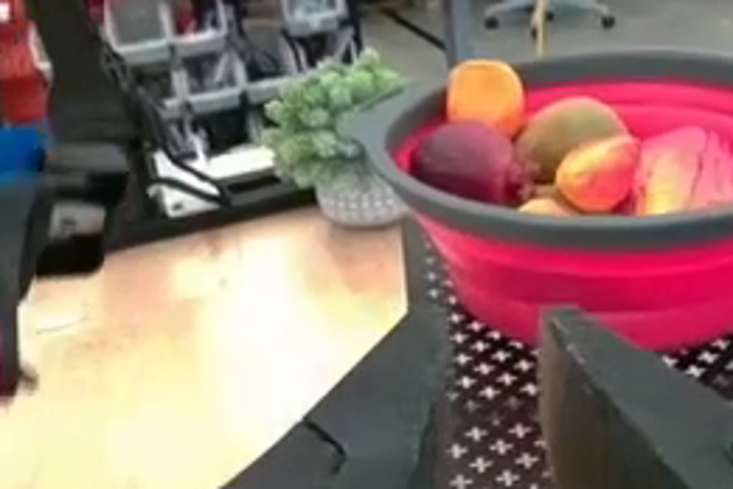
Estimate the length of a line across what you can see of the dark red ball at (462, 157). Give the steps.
Physical size ≈ 4.7 cm
Edge pixels: (419, 143), (528, 179)
Size in pixels = √((528 - 419)² + (179 - 143)²) = 115 px
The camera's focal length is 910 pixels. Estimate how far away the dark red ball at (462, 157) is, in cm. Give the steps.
Distance from the camera = focal length · physical size / size in pixels = 910 · 4.7 / 115 = 37.2 cm
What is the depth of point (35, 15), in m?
0.69
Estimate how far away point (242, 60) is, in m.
2.46
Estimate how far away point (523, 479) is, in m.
0.31
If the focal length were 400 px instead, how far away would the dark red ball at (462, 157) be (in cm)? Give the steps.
Distance from the camera = focal length · physical size / size in pixels = 400 · 4.7 / 115 = 16.3 cm
